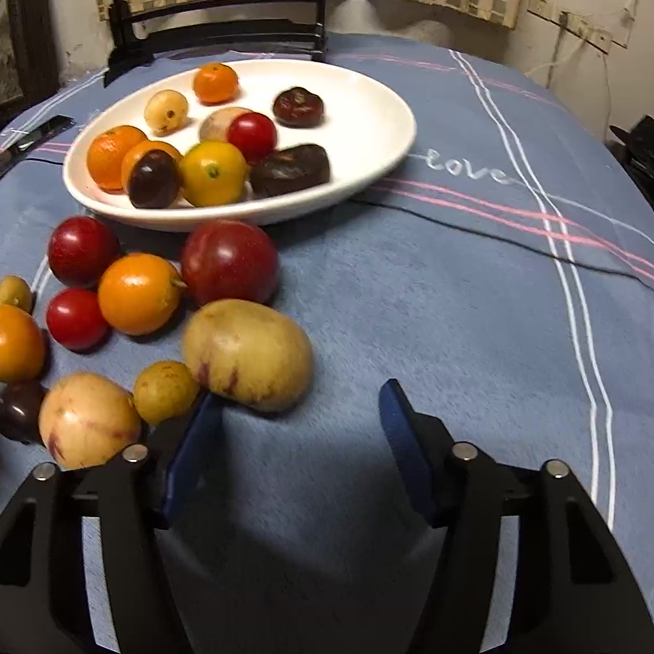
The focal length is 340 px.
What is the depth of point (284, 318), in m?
0.11
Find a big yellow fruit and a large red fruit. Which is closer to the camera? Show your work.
Big yellow fruit: pixel (248, 353), depth ≈ 9.6 cm
Large red fruit: pixel (229, 261), depth ≈ 12.1 cm
Depths: 9.6 < 12.1
Closer: big yellow fruit
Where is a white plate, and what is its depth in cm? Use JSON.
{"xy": [360, 109], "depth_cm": 23.8}
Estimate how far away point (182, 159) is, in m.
0.15
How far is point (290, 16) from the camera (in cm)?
78.6
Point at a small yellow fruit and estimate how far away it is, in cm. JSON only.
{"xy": [165, 390], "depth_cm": 10.1}
